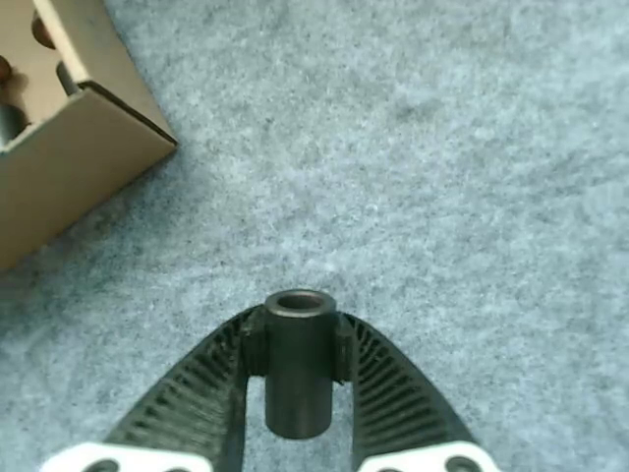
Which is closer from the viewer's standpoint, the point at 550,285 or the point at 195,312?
the point at 550,285

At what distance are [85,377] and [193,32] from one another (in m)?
0.142

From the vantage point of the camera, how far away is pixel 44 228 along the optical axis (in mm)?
171

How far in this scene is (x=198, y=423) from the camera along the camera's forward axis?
82mm

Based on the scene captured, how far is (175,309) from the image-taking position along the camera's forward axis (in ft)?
0.539

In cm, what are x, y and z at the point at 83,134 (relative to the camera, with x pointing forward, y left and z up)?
(14.0, 7.7, 3.2)

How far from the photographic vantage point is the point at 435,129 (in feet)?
0.505

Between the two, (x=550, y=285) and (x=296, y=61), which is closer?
(x=550, y=285)

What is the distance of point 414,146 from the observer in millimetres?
155

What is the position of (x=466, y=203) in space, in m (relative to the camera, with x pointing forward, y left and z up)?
(0.148, -0.047, 0.011)

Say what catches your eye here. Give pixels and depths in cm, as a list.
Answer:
- dark sleeve [297,379]: 11.2 cm

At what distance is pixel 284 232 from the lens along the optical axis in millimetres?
160

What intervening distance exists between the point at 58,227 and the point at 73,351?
0.160 feet

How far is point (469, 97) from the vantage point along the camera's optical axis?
6.03 inches

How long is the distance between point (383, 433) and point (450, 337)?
67 mm

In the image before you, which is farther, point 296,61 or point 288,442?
point 296,61

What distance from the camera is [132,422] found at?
0.267 ft
